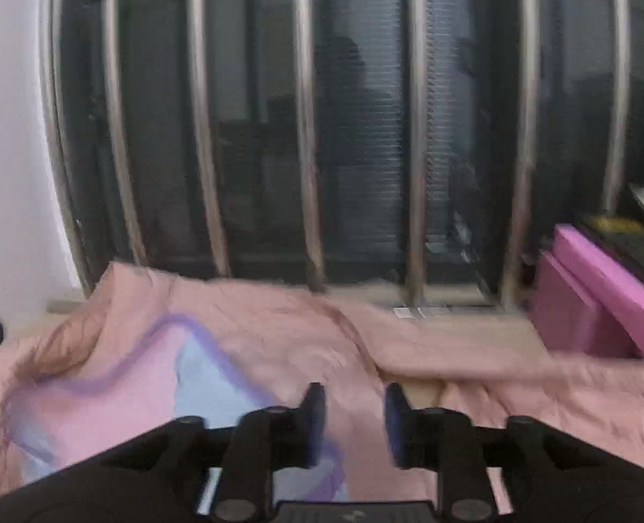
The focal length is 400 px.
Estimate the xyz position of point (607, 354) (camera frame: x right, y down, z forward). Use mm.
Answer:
(285, 88, 320)

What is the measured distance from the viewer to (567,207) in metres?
0.460

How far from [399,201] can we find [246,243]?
218 mm

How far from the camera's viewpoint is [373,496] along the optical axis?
0.875ft

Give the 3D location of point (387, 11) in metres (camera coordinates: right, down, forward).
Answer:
(0.077, -0.331, 0.449)

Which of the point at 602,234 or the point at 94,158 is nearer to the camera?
the point at 602,234

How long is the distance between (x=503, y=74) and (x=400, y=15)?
0.153 m

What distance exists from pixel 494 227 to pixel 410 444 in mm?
491

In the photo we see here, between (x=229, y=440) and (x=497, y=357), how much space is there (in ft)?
0.863

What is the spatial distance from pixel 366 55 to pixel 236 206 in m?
0.265

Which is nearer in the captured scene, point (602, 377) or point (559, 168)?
point (602, 377)

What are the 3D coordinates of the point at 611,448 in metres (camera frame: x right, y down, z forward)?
(0.228, 0.145, 0.231)

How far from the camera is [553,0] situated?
36.3 centimetres

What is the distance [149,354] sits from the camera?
463 mm

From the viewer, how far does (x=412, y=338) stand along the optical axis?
36.1cm

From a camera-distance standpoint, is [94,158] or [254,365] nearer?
[254,365]

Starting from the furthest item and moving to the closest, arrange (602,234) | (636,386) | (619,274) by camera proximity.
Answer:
(602,234) > (619,274) > (636,386)

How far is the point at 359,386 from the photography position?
15.18 inches

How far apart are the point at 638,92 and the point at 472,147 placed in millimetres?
258

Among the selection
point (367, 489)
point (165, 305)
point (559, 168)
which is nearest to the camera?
point (367, 489)

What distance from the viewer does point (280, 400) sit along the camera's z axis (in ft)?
1.249

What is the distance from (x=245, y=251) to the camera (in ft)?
1.847

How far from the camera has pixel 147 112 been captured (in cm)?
49.9
